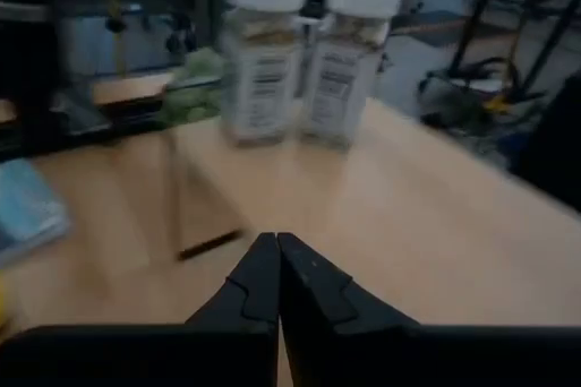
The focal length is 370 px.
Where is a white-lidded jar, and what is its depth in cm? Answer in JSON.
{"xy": [364, 0], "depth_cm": 23.0}
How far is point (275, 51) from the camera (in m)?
0.226
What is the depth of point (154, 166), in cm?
47.2
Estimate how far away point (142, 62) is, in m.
2.574
